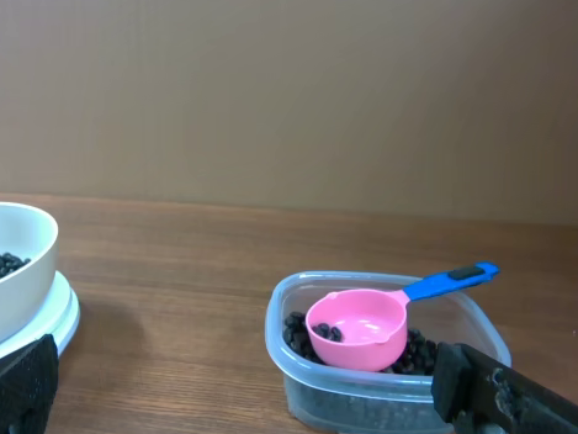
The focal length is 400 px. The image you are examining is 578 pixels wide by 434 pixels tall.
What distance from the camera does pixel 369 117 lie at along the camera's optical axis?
0.585m

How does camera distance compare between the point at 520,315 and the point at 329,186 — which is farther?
the point at 329,186

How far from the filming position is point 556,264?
53.8 cm

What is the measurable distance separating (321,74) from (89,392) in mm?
468

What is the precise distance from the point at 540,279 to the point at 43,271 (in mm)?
532

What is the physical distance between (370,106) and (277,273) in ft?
0.915

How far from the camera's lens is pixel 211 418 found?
0.287m

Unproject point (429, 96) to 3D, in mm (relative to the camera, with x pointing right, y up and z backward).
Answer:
(194, 168, -575)

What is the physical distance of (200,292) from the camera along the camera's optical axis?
0.420 m

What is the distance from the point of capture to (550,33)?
54.4 centimetres

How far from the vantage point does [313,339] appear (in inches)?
11.27

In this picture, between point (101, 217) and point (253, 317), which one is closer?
point (253, 317)

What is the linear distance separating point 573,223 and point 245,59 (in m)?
0.561

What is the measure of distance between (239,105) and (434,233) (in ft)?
1.099

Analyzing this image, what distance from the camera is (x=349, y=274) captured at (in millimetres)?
343

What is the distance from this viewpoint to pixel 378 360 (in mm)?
276

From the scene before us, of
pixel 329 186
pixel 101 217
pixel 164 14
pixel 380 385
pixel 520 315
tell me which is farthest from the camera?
pixel 329 186

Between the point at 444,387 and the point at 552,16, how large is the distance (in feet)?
1.982

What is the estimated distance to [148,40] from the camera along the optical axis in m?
0.534

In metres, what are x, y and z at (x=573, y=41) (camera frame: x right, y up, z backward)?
(0.367, 0.228, -0.548)

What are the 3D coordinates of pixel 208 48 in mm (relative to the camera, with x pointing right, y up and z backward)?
(-111, 232, -540)

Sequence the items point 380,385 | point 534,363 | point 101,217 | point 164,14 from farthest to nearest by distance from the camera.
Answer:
point 101,217 → point 164,14 → point 534,363 → point 380,385
